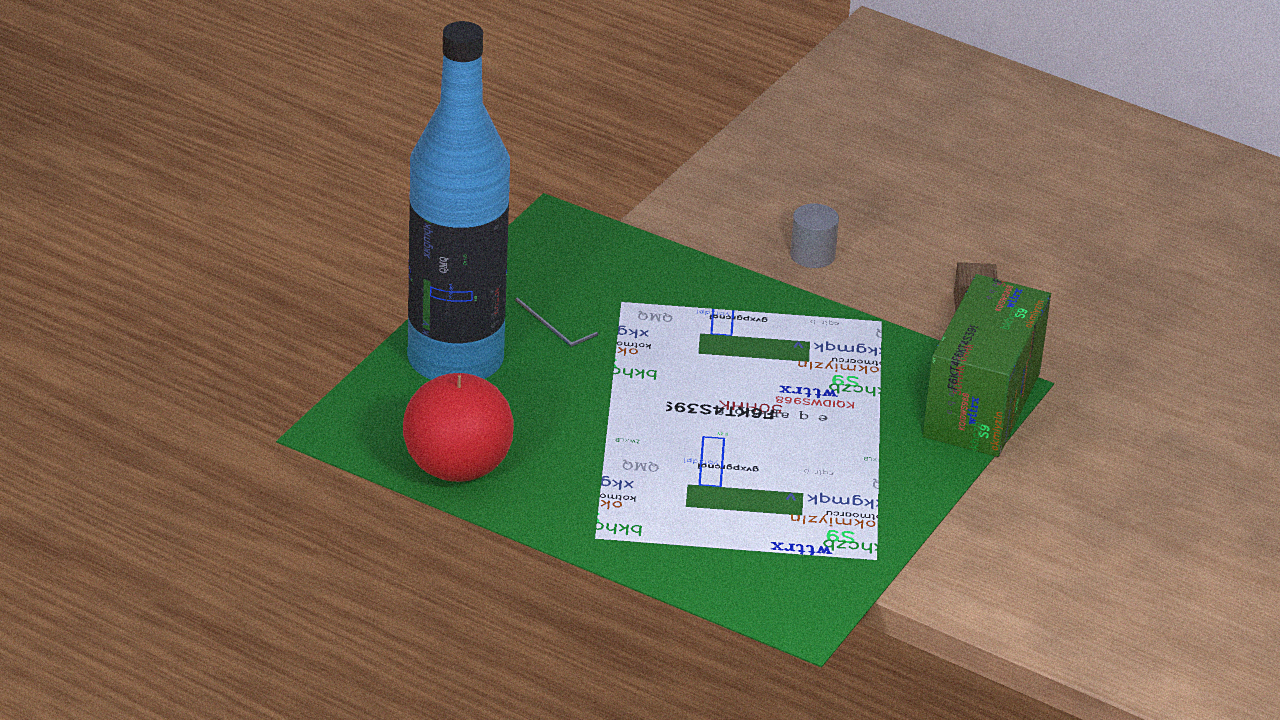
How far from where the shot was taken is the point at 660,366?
3022 mm

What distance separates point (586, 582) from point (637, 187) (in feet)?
2.268

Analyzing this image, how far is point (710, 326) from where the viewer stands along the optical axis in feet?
10.063

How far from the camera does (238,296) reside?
13.646ft

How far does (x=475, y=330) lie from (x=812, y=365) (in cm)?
27.4

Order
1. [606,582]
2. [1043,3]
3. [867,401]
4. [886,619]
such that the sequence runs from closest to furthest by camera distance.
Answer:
[886,619] → [867,401] → [1043,3] → [606,582]

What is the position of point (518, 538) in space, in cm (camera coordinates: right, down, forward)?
(-9.0, 13.3, 284.8)

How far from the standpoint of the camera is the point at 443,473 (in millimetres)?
2866

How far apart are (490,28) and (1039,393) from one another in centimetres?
172.0

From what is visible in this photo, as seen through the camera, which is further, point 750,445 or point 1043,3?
point 1043,3

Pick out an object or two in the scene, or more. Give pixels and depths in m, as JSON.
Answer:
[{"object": "hex key", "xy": [553, 329], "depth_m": 3.050}, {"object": "bottle", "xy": [458, 223], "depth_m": 2.899}]

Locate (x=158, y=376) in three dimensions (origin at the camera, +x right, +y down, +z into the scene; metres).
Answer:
(-0.508, 0.017, 4.041)

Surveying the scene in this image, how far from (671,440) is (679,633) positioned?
2.734ft

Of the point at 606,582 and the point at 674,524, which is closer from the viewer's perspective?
the point at 674,524

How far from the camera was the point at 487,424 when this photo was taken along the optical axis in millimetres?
2854

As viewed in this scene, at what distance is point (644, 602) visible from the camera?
3790 mm

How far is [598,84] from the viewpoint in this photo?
452.4 cm

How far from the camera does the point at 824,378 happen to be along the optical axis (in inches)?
118.89
